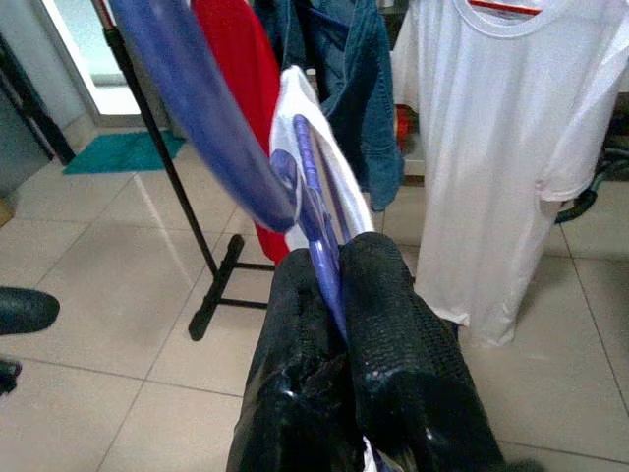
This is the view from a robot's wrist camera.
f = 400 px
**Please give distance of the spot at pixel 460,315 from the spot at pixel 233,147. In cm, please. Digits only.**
89.7

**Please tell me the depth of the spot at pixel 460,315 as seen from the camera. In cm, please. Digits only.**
87.0

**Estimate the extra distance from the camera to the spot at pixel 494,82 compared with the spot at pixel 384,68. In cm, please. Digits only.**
9.1

